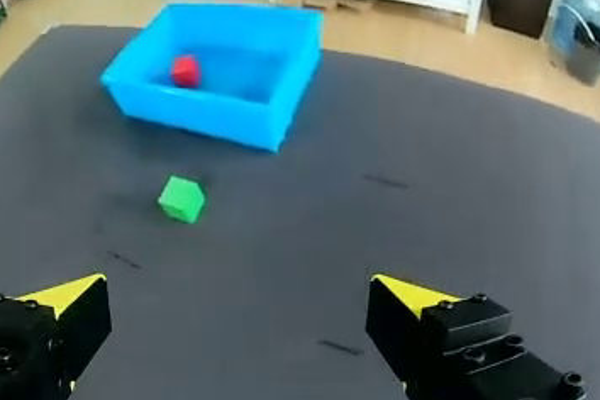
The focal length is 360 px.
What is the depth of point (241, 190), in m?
0.359
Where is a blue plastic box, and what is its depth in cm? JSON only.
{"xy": [256, 51], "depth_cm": 47.6}
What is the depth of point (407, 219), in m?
0.307
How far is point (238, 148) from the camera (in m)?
0.393
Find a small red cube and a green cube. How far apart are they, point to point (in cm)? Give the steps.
Small red cube: at (185, 66), depth ≈ 44.3 cm
Green cube: at (180, 199), depth ≈ 33.2 cm
Gap in the image plane ≈ 15.6 cm
Depth gap = 44.3 - 33.2 = 11.1 cm
Distance = √(gap in the image plane² + depth gap²) = √(15.6² + 11.1²) = 19.1 cm
